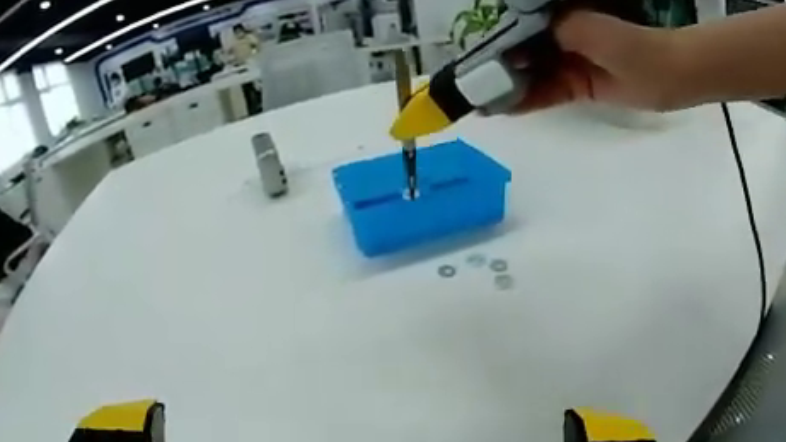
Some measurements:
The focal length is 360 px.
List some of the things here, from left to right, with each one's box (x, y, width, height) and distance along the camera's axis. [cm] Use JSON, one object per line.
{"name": "computer monitor", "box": [121, 53, 34, 29], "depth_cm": 388.4}
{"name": "silver metal cylinder", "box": [251, 133, 37, 65], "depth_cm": 48.0}
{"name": "gray office chair", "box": [256, 31, 114, 80], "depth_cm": 151.2}
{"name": "blue plastic box", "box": [332, 140, 179, 116], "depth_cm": 34.3}

